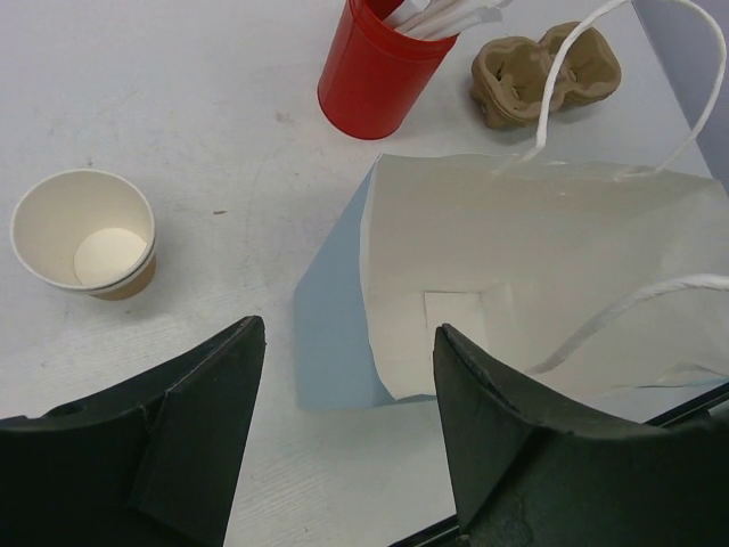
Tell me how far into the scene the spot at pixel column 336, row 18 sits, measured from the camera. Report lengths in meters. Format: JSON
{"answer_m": 0.538}
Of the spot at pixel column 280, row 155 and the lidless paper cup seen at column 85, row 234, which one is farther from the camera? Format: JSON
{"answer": "spot at pixel column 280, row 155"}
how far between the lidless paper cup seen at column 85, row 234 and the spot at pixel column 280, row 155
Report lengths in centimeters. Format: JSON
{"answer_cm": 19.9}
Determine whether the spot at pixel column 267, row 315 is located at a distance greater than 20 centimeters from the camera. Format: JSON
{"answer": true}
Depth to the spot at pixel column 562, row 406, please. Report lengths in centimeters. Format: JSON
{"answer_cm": 8.0}
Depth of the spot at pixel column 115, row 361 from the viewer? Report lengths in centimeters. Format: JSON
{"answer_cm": 38.1}
